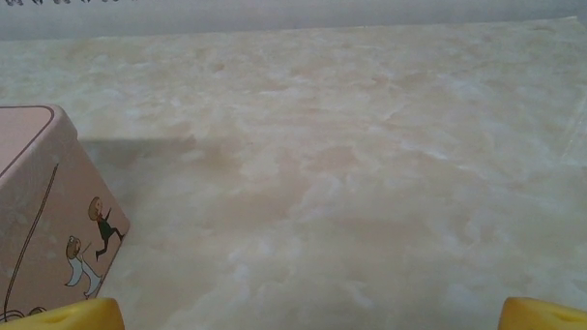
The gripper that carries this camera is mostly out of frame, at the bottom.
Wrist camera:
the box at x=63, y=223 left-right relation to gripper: left
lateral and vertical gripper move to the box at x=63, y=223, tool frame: left 4.6 in, down 1.0 in
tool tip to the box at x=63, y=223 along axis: 3.2 in
